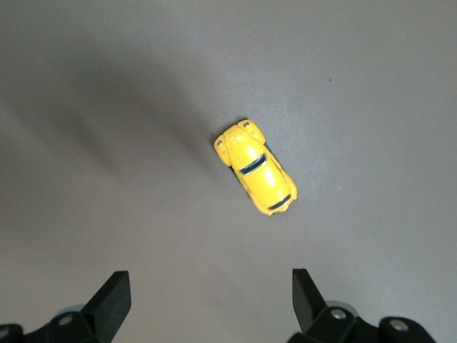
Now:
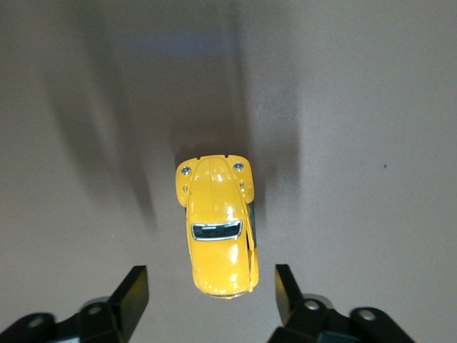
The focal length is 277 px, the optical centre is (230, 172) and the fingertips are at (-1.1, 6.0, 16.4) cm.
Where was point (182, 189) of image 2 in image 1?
[223, 154]
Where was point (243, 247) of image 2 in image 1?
[273, 168]
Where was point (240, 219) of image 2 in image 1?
[263, 152]
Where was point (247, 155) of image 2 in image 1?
[247, 117]
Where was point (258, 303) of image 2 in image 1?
[306, 209]
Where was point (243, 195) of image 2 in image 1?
[258, 138]
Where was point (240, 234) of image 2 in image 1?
[267, 160]
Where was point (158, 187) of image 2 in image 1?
[210, 163]
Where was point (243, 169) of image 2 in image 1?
[250, 124]
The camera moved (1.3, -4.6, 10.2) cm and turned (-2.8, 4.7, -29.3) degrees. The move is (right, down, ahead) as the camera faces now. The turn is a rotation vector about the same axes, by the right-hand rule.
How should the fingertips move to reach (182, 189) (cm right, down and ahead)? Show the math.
Match in image 1: (223, 154)
Lens distortion: small
With the camera's turn undone = (223, 154) rotated by (2.8, -4.7, 29.3) degrees = (214, 134)
Disparity in y = 134 - 189 = -55 px
Pixels from centre = 134 - 172 = -38 px
Depth = (focal length * move down - pixels from centre * move ahead) / disparity = (277 * (-4.6) - (-38) * 10.2) / (-55) = (-1274.2 - (-387.6)) / (-55) = -886.6 / (-55) = 16.1 cm
Right of the camera = (x - centre x) * depth / focal length = (182 - 230) * 16.1 / 277 = -2.8 cm
Down from the camera = (y - centre y) * depth / focal length = (189 - 172) * 16.1 / 277 = 1.0 cm
From the fingertips = (right, down, depth) - fingertips = (-2.8, 1.0, 16.1) - (-1.1, 6.0, 16.4) = (-1.7, -5.0, -0.3) cm
Between the fingers? no
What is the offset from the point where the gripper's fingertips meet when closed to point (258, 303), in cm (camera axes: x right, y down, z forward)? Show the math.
Match in image 1: (306, 209)
Lens distortion: small
With the camera's turn undone = (306, 209) rotated by (2.8, -4.7, 29.3) degrees = (259, 221)
Disparity in y = 221 - 303 = -82 px
Pixels from centre = 221 - 172 = 49 px
Depth = (focal length * move down - pixels from centre * move ahead) / disparity = (277 * (-4.6) - 49 * 10.2) / (-82) = (-1274.2 - 499.8) / (-82) = -1774 / (-82) = 21.6 cm
Right of the camera = (x - centre x) * depth / focal length = (258 - 230) * 21.6 / 277 = 2.2 cm
Down from the camera = (y - centre y) * depth / focal length = (303 - 172) * 21.6 / 277 = 10.2 cm
From the fingertips = (right, down, depth) - fingertips = (2.2, 10.2, 21.6) - (-1.1, 6.0, 16.4) = (3.3, 4.2, 5.2) cm
Between the fingers? no
